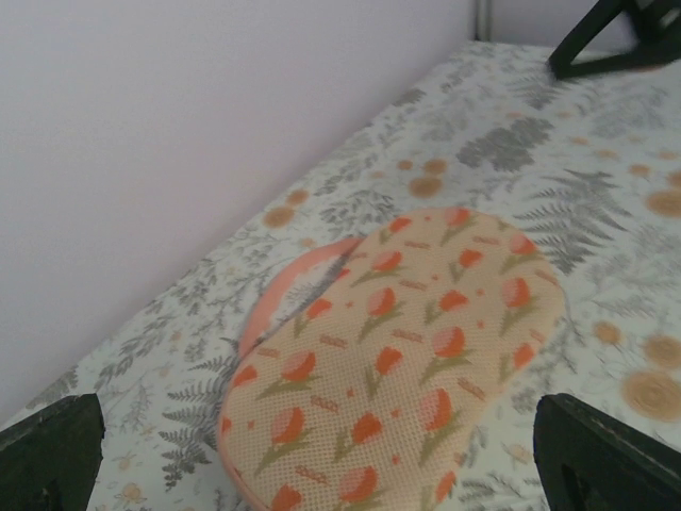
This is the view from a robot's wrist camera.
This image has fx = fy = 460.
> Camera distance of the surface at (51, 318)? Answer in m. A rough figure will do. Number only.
0.44
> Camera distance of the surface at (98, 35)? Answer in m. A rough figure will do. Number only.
0.37
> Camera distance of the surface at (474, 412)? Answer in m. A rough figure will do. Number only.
0.32
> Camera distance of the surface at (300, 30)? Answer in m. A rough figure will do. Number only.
0.53
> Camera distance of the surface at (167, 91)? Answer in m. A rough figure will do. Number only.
0.43
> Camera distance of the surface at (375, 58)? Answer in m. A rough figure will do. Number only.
0.65
